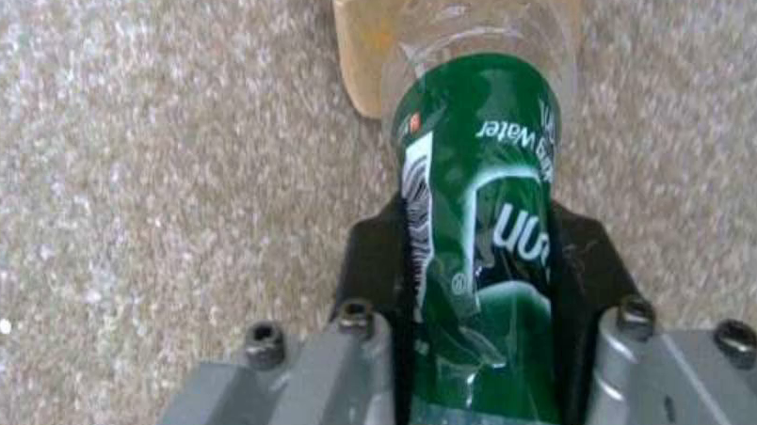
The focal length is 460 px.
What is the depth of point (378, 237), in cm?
10.7
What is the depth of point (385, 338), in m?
0.084
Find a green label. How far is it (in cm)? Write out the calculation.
Location: (475, 128)
Edges: (409, 237), (549, 238)
Apparent span = √((549 - 409)² + (238 - 237)²) = 140 px
Physical span ≈ 3.3 cm
Depth = focal length · physical span / apparent span = 460 · 3.3 / 140 = 10.8 cm
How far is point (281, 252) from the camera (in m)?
0.157
